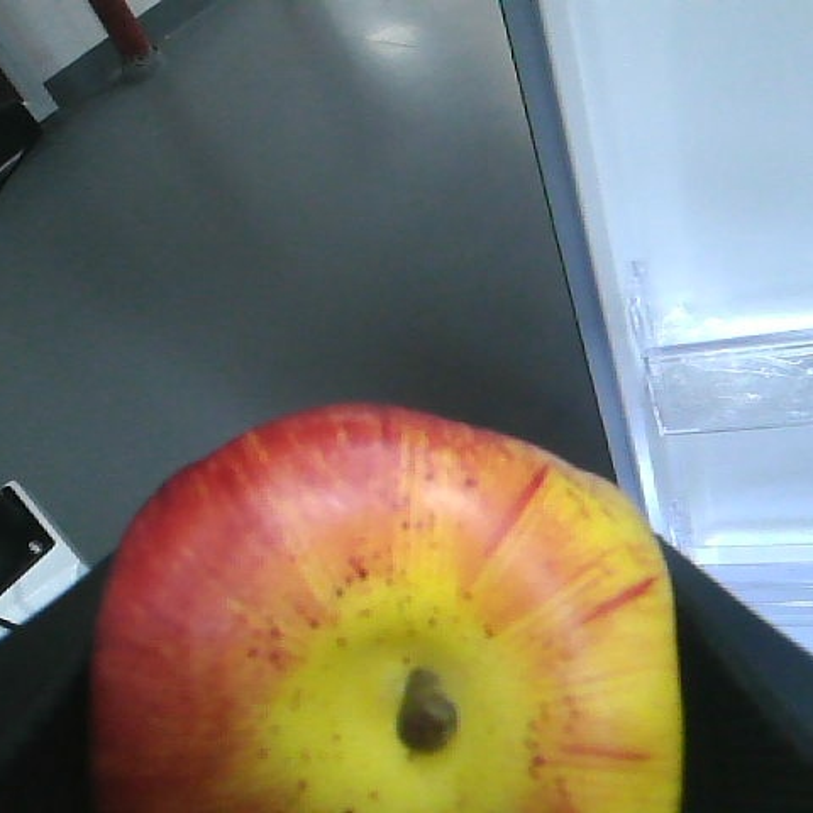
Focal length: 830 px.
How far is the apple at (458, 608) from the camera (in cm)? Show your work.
Real span ≈ 5.7 cm
Edge pixels: (102, 608), (671, 608)
Span in the image = 671 - 102 = 569 px
Distance = focal length * real span / span in the image = 830 * 5.7 / 569 = 8.3 cm
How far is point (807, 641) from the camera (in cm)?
71.2
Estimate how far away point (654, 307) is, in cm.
52.4
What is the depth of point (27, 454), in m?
1.872
